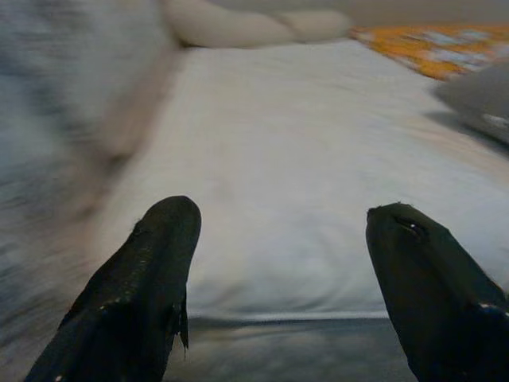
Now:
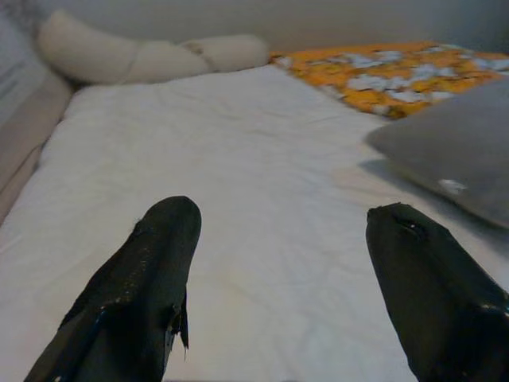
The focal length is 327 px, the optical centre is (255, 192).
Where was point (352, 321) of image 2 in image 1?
[400, 197]
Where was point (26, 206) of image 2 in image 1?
[166, 119]
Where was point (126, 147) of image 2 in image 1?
[231, 91]
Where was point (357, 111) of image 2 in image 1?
[428, 77]
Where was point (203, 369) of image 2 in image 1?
[295, 206]
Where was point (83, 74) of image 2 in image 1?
[192, 37]
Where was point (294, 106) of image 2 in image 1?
[370, 71]
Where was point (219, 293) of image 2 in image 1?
[305, 174]
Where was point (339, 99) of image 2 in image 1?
[412, 68]
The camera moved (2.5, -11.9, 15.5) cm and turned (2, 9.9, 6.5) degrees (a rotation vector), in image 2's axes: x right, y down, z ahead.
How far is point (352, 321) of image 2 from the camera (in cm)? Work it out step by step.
In image 1: (400, 197)
Lens distortion: small
Corrected for the turn = (400, 197) rotated by (-2, -9.9, -6.5) degrees = (337, 195)
Disparity in y = 195 - 321 = -126 px
Pixels from centre = 195 - 192 = 3 px
Depth = (focal length · move down - pixels from centre · move ahead) / disparity = (327 · (-11.9) - 3 · 15.5) / (-126) = (-3891.3 - 46.5) / (-126) = -3937.8 / (-126) = 31.3 cm
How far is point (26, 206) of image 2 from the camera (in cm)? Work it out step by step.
In image 1: (166, 119)
Lens distortion: small
Corrected for the turn = (166, 119) rotated by (-2, -9.9, -6.5) degrees = (95, 141)
Disparity in x = 95 - 26 = 69 px
Pixels from centre = 95 - 255 = -160 px
Depth = (focal length · move right - pixels from centre · move ahead) / disparity = (327 · 2.5 - (-160) · 15.5) / 69 = (817.5 - (-2480)) / 69 = 3297.5 / 69 = 47.8 cm
